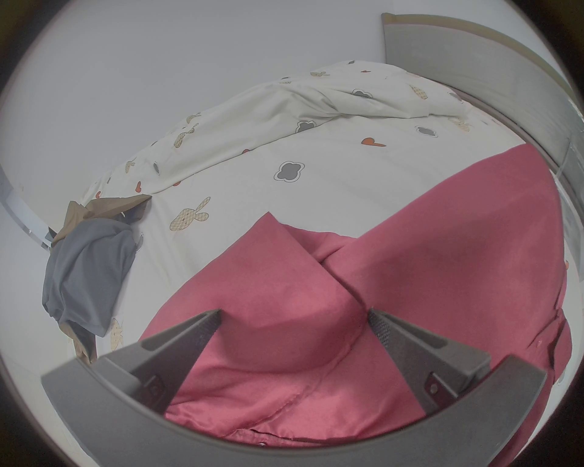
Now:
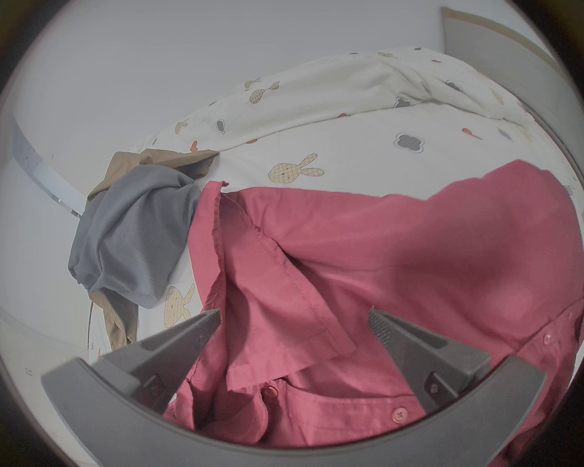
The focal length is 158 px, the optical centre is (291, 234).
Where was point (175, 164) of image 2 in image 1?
[113, 213]
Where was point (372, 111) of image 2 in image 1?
[273, 142]
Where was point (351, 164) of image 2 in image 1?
[230, 206]
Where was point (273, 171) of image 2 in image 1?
[178, 218]
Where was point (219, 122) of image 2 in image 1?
[155, 164]
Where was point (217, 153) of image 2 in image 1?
[150, 197]
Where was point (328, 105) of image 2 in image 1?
[234, 143]
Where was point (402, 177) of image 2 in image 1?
[266, 212]
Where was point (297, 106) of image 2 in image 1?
[208, 148]
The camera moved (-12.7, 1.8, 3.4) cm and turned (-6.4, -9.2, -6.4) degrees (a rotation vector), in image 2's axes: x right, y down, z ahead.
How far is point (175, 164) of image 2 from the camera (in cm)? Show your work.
Match in image 1: (113, 213)
Lens distortion: too large to triangulate
Depth by eye ≈ 24.7 cm
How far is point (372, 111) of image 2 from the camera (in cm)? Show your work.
Match in image 1: (273, 142)
Lens distortion: too large to triangulate
Depth by eye ≈ 24.1 cm
